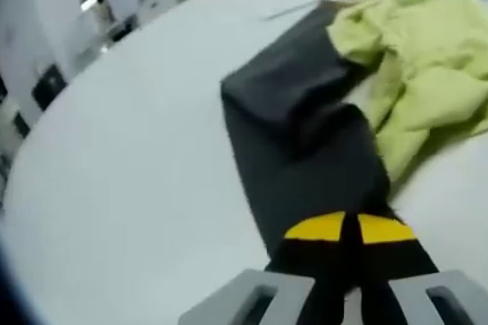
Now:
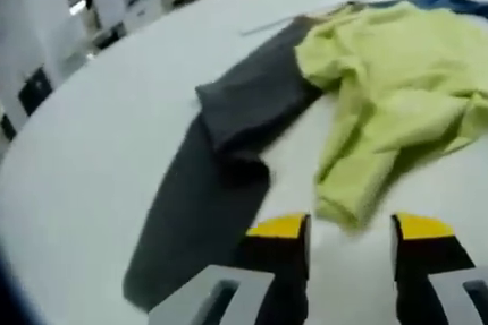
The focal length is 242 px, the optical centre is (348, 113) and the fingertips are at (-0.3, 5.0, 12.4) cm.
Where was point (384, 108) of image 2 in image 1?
[414, 88]
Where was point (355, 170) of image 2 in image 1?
[388, 147]
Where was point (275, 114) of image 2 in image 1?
[313, 93]
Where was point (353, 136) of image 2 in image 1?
[386, 114]
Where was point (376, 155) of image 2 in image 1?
[407, 133]
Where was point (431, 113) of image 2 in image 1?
[460, 95]
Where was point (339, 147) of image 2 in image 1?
[376, 124]
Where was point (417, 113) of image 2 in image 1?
[446, 94]
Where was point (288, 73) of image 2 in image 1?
[324, 52]
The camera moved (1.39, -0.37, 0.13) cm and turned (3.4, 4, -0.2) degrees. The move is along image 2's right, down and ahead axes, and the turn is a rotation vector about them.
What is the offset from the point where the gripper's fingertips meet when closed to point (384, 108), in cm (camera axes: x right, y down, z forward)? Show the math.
Match in image 1: (414, 88)
Lens distortion: too large to triangulate
Depth by eye ≈ 19.1 cm
Right of the camera = (x - centre x) × depth / focal length = (384 - 348) × 19.1 / 242 = 2.8 cm
Down from the camera = (y - centre y) × depth / focal length = (108 - 113) × 19.1 / 242 = -0.4 cm
From the fingertips = (right, down, depth) - fingertips = (2.8, -0.4, 19.1) - (-0.3, 5.0, 12.4) = (3.1, -5.4, 6.7) cm
If I closed now, would that point be between the fingertips? no
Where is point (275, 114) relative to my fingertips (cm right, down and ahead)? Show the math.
Match in image 1: (313, 93)
Lens distortion: too large to triangulate
Depth by eye ≈ 20.2 cm
Right of the camera ≈ -6.3 cm
Down from the camera ≈ 0.1 cm
From the fingertips = (right, down, depth) - fingertips = (-6.3, 0.1, 20.2) - (-0.3, 5.0, 12.4) = (-6.0, -4.9, 7.8) cm
If I closed now, would that point be between the fingertips? no
